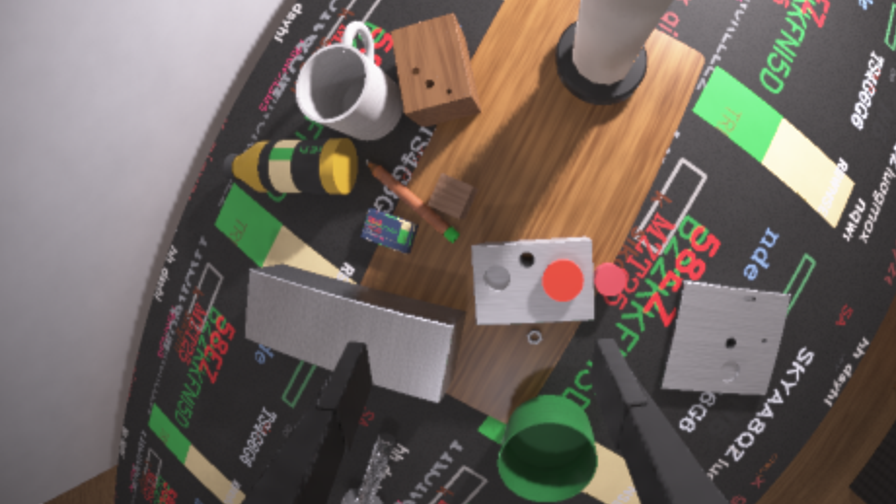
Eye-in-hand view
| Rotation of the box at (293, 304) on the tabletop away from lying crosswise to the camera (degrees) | 11 |
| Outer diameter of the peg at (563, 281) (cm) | 3 |
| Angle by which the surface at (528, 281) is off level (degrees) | 0 |
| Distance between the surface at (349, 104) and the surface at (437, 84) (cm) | 12 |
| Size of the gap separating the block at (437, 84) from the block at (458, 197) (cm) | 5 |
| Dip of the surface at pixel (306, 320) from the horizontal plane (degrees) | 0 |
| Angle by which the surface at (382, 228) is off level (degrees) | 1 |
